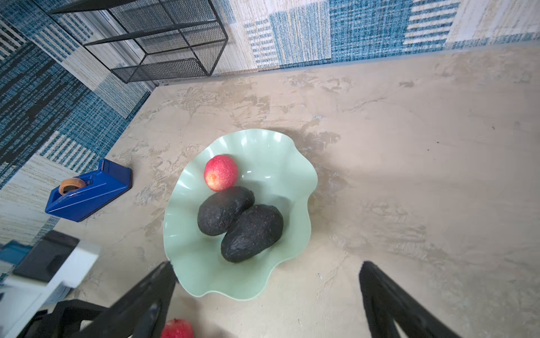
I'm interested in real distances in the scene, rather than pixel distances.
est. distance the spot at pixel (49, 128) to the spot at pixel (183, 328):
60.7 cm
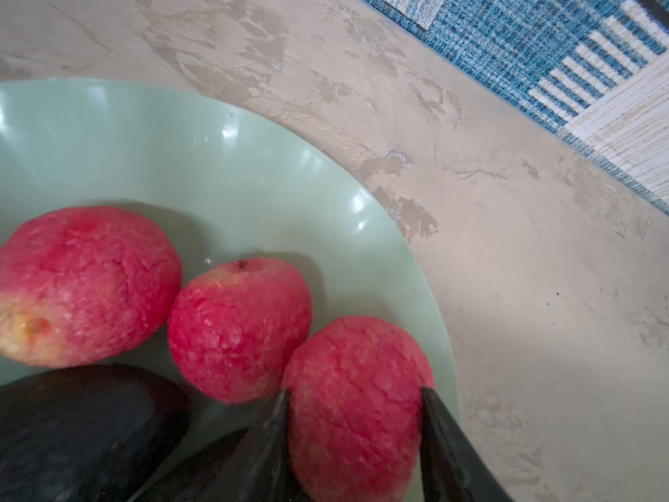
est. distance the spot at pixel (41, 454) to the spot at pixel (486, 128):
34.7 cm
